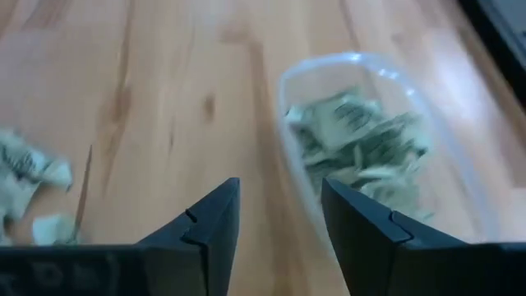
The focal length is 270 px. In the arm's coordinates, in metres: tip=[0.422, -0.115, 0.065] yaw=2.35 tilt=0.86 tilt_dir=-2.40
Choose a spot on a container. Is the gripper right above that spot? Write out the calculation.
Container: pixel (370, 148)
Spot straight below the gripper: (271, 229)
Offset right in the image: about 0.056 m
Offset up in the image: about 0.039 m
Image right, in the arm's axes = (cos(yaw), sin(yaw)) = (cos(2.35), sin(2.35)) = (-0.703, 0.711)
Image up, in the arm's axes = (-sin(yaw), cos(yaw)) = (-0.711, -0.703)
Move = offset right * image right + offset up * image up = 0.056 * (-0.703, 0.711) + 0.039 * (-0.711, -0.703) = (-0.067, 0.012) m
Goal = tip + move = (0.422, -0.115) + (-0.067, 0.012) = (0.355, -0.103) m
Distance to move = sqrt((-0.067)^2 + 0.012^2) = 0.068 m
Lined up (within 0.02 m)? 0.068 >= 0.02, so no
